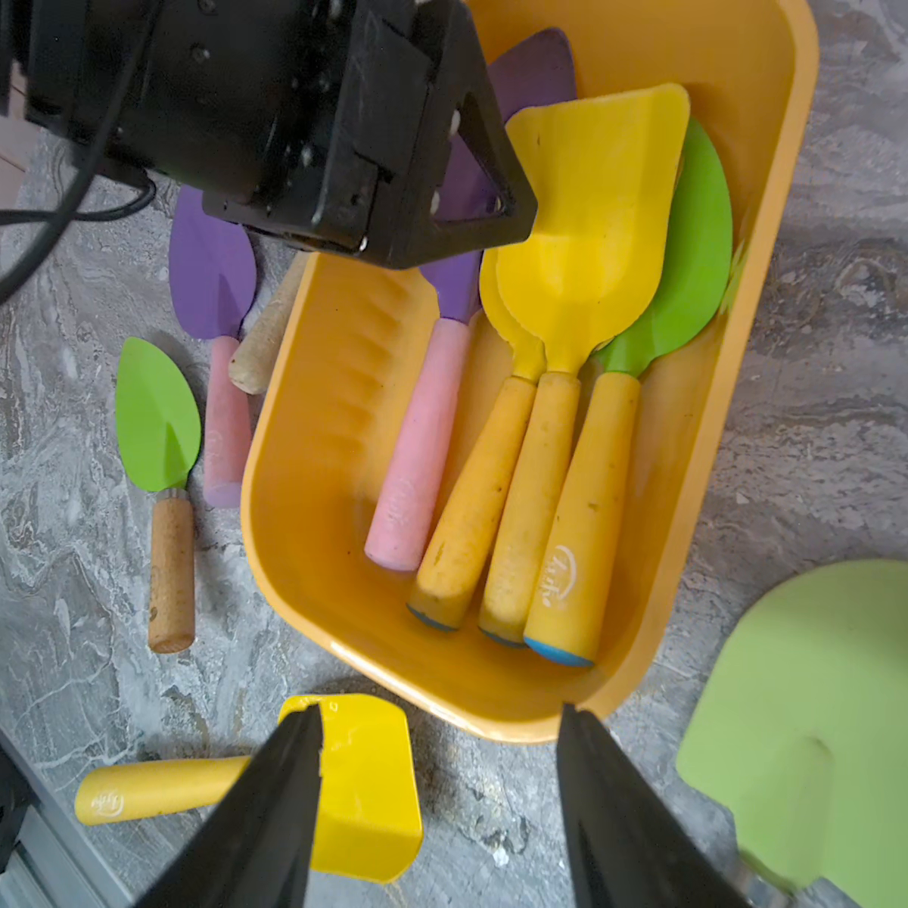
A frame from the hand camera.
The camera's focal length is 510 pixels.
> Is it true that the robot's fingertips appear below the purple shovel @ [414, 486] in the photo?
Yes.
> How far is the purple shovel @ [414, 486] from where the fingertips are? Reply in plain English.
Measured at the fingertips, my distance to the purple shovel @ [414, 486] is 0.127 metres.
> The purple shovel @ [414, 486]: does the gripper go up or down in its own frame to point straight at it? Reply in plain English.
In the tool frame, the vertical direction toward the purple shovel @ [414, 486] is down.
